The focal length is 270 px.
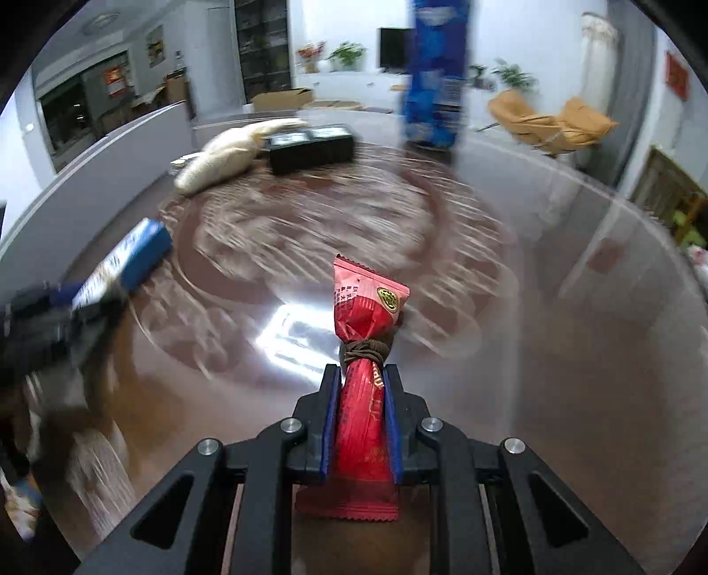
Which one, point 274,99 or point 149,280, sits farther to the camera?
point 274,99

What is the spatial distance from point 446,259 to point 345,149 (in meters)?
0.174

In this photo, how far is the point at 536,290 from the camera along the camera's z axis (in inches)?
7.54

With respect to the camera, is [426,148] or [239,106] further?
[239,106]

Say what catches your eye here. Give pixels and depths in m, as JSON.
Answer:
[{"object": "red snack packet", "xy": [365, 336], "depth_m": 0.126}]

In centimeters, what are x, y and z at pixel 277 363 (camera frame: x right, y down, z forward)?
(-4.7, 3.4, 14.8)

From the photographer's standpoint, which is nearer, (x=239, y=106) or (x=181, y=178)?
(x=181, y=178)

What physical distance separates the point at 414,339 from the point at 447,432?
0.090 meters

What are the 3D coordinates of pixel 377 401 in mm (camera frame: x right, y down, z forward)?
(7, 38, 100)

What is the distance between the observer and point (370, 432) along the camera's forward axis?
92mm

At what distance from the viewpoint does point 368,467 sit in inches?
3.36

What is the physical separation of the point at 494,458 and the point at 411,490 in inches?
2.64

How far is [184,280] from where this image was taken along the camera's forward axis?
0.183 m

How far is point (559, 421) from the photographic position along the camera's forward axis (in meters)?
0.126

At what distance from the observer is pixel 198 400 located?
0.430 feet

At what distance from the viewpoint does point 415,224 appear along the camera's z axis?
0.225m

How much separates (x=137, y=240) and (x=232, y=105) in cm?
436.2

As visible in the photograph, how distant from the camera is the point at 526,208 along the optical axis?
26.8 centimetres
